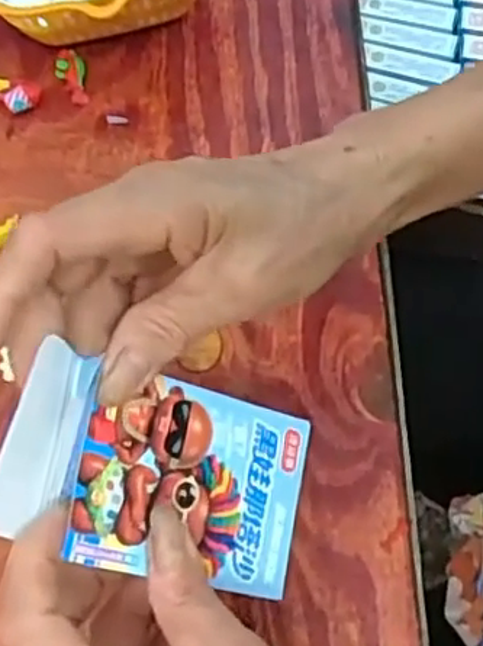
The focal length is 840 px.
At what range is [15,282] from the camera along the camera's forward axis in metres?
0.254

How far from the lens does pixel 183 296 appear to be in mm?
278

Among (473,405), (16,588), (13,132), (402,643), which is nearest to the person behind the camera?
(16,588)

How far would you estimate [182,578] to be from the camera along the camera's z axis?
0.907 ft

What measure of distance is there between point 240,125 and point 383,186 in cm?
17.7

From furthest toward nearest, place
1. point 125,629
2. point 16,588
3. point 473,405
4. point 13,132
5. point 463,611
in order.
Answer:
point 473,405 → point 13,132 → point 463,611 → point 125,629 → point 16,588

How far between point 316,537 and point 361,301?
114 mm

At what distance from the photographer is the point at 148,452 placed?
0.293 m

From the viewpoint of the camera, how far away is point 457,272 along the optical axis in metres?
0.531

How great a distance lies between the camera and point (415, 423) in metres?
0.513

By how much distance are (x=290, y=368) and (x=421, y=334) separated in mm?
144

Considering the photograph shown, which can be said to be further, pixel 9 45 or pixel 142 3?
pixel 9 45

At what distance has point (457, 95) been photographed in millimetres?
309

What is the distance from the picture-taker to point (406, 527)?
38.0cm

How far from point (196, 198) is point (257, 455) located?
0.104 meters

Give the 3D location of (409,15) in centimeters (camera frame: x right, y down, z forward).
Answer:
(12.0, -22.0, 58.3)

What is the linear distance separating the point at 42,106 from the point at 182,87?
0.252ft

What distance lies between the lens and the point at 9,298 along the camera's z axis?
25.5 cm

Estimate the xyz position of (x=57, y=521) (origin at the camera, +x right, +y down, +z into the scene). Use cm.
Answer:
(-5.7, 6.1, 27.0)

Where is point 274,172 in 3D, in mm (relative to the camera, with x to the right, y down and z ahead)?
(11, -52, 284)

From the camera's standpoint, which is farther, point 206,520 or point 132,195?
point 206,520

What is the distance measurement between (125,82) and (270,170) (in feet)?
0.687
